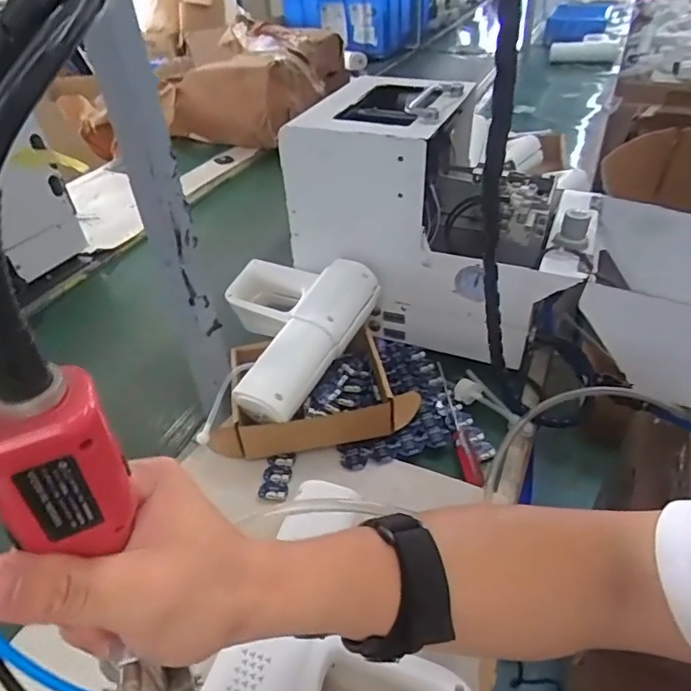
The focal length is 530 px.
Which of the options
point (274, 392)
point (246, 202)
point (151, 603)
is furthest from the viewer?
point (246, 202)

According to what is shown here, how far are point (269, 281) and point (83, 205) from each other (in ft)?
2.33

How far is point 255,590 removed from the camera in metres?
0.24

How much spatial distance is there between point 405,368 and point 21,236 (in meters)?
0.64

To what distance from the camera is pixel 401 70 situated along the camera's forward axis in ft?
7.37

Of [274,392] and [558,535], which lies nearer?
[558,535]

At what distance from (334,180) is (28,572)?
49.5 centimetres

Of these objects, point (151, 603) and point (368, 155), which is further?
point (368, 155)

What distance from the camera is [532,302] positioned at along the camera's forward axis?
586 millimetres

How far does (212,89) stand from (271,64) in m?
0.15

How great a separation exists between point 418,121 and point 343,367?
28.0 centimetres

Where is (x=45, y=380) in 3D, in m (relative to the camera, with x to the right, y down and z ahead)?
(-0.092, 0.011, 0.163)

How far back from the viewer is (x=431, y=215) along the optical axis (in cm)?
66.7

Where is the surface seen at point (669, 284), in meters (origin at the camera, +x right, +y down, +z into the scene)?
(0.460, -0.087, 0.757)

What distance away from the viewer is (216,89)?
1.21 m

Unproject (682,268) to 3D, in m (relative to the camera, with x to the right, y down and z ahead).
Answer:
(0.466, -0.106, 0.736)

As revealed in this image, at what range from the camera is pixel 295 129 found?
22.22 inches

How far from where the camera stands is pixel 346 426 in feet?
1.81

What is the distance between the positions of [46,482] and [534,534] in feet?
0.83

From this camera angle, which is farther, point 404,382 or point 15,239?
point 15,239

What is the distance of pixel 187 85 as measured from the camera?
123.3cm

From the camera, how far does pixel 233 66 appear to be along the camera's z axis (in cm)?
117.6

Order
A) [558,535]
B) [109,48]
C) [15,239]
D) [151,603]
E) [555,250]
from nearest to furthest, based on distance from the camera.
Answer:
[151,603], [558,535], [109,48], [555,250], [15,239]
